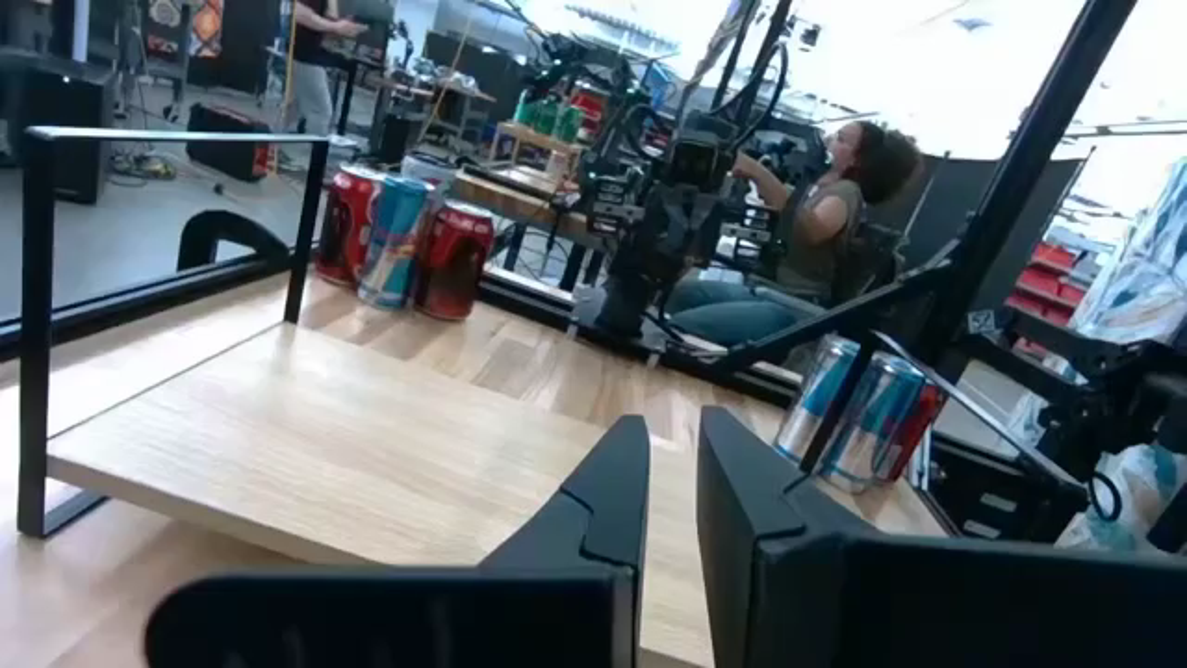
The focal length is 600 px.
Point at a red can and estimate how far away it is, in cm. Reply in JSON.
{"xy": [357, 186], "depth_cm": 62.6}
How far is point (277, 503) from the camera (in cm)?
27.7
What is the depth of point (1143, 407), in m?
0.710
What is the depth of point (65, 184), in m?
2.985
